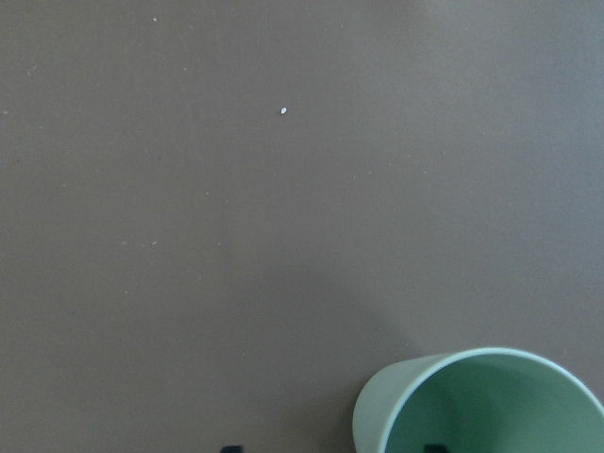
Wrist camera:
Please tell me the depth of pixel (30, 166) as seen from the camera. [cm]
21.0

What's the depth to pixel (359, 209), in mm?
223

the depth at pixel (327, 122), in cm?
23.2

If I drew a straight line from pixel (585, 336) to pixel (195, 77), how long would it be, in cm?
24.0

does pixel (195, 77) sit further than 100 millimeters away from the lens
yep

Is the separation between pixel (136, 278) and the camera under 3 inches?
nope

